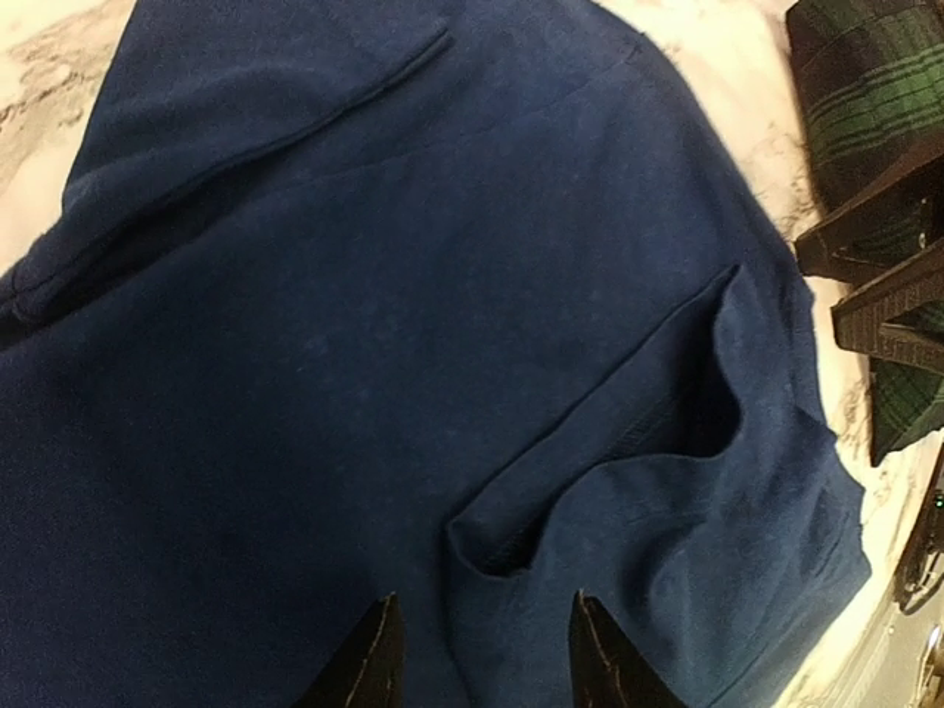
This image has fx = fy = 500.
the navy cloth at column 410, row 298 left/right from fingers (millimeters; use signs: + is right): -18
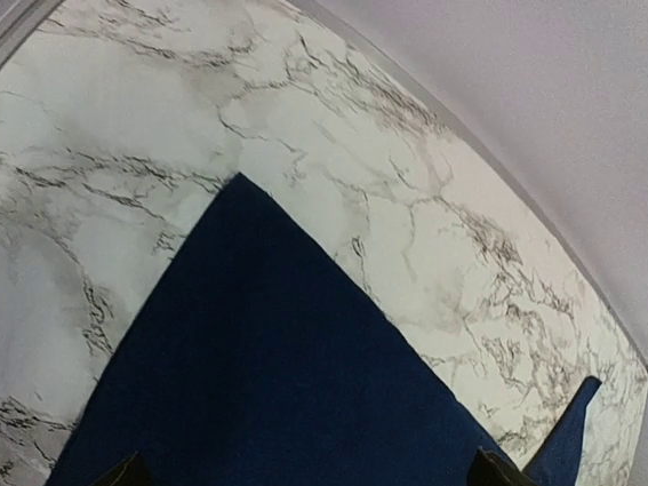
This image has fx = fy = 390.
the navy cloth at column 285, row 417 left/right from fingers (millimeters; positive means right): -14
